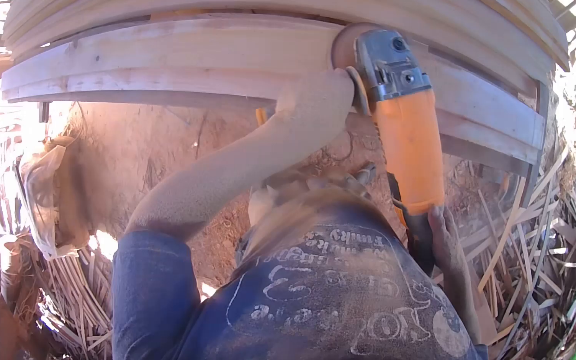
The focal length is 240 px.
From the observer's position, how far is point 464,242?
1.319 meters

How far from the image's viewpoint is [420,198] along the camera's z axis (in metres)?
0.288

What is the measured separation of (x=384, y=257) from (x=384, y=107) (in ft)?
0.605

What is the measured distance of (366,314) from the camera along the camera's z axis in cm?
17.7

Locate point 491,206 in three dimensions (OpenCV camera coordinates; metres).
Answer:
(1.458, 0.212, 1.206)

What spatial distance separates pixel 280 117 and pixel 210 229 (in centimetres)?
131.3

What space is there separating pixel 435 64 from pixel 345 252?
1.270ft

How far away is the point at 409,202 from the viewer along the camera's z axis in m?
0.299

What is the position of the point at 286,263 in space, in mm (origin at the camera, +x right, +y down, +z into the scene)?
(-1, 84, 225)

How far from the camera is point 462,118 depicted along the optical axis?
37.0 cm

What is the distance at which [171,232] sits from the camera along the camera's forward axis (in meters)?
0.242

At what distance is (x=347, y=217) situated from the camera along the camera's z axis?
34.1cm

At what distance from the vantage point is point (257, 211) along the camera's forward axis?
523 mm

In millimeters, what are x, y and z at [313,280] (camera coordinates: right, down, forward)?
(23, 92, 202)

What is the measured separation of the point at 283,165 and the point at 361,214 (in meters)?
0.184

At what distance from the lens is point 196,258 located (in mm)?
1456
